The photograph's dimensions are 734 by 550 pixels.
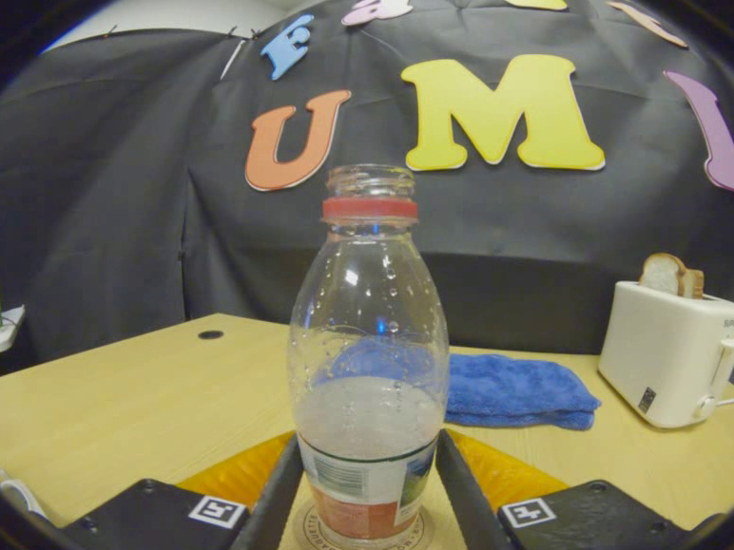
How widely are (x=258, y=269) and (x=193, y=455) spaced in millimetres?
615

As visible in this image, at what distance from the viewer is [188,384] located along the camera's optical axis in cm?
35.7

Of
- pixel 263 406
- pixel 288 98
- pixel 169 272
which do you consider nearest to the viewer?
pixel 263 406

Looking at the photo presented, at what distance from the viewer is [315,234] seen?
26.38 inches

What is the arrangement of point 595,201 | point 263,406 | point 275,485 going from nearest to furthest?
point 275,485
point 263,406
point 595,201

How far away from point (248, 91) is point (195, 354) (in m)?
1.035

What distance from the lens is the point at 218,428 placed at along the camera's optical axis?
0.258 m

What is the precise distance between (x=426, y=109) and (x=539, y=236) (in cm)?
36.5

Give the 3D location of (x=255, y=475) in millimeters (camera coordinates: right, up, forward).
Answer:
(-43, -84, 85)

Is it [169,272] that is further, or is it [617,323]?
[169,272]

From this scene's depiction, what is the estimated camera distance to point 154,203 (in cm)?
89.5

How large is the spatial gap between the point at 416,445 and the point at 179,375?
436 mm

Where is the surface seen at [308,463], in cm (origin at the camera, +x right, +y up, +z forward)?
(-2.6, -9.0, 10.5)

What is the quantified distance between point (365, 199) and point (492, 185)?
46.0cm

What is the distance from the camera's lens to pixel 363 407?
3.64 inches

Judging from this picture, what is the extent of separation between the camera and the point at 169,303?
940 mm

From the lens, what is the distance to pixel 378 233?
10.3 centimetres

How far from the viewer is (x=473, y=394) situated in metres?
0.312

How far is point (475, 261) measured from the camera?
49.3 centimetres

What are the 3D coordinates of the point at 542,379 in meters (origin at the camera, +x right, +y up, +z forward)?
(0.226, -0.148, 0.324)

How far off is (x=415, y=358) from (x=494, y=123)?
0.556 meters

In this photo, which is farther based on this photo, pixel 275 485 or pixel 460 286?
pixel 460 286

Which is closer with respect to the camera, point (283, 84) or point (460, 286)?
point (460, 286)
